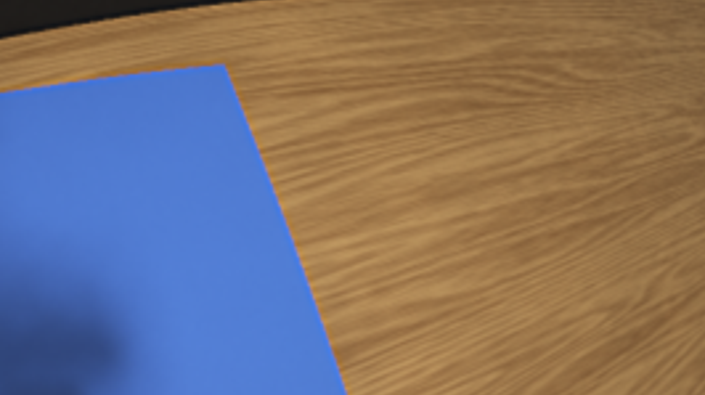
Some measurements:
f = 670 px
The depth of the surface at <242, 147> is 10 inches.
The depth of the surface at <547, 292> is 12 inches.
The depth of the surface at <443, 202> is 11 inches.
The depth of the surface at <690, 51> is 19 inches.
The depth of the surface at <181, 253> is 9 inches.
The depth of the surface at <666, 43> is 19 inches.
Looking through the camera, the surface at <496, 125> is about 13 inches away.
